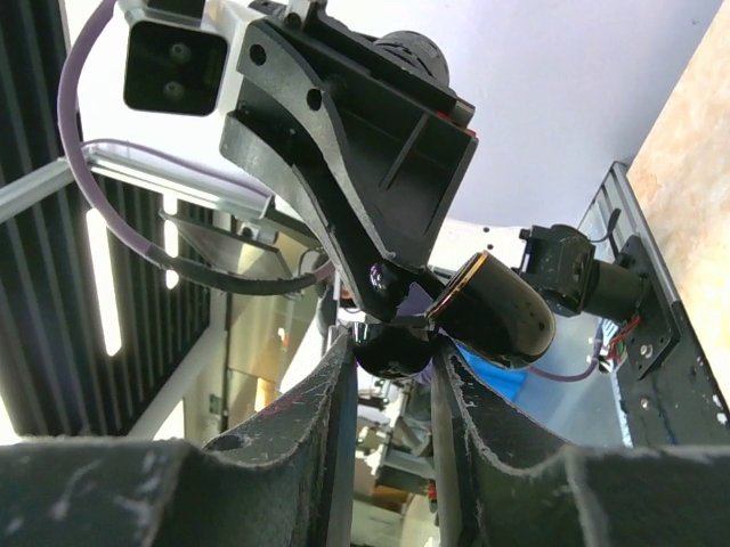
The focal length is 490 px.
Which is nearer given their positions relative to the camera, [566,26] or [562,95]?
[566,26]

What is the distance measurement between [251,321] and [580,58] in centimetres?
376.4

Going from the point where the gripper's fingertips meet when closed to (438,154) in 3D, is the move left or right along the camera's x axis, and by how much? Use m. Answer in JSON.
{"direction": "right", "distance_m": 0.020}

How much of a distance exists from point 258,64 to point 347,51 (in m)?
0.038

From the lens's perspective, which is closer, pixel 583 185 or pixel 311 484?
pixel 311 484

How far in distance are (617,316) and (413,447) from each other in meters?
2.893

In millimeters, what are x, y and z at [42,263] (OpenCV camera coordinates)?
(-1667, -50, 2709)

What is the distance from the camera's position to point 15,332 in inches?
104.38

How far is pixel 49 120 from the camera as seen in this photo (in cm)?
241.7

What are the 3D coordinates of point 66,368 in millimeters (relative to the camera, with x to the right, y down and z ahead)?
(-1807, 582, 3157)

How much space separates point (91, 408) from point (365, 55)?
393.5 cm

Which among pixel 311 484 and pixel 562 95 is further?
pixel 562 95

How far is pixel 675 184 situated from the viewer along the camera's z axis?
543 mm

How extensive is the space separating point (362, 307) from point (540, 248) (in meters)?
0.405

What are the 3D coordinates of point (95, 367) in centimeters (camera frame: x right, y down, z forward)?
(-178.6, 62.9, 343.9)

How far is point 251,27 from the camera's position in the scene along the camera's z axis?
7.60 inches

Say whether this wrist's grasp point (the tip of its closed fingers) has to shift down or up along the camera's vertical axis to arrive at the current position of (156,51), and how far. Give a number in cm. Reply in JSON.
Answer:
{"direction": "up", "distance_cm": 11.6}

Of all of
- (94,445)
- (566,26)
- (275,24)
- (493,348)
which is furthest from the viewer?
(566,26)

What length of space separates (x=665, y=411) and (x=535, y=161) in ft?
1.556

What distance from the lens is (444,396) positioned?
0.345 ft

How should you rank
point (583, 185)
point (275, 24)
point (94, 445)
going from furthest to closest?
point (583, 185), point (275, 24), point (94, 445)

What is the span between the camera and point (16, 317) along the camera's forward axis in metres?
2.708

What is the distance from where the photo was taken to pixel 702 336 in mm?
415

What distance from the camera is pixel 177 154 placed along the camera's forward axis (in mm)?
959

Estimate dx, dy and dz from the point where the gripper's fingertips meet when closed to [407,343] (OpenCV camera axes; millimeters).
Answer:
(1, -3, -22)

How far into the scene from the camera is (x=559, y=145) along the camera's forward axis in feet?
2.499

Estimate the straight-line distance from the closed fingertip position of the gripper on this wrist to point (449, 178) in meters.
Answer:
0.081
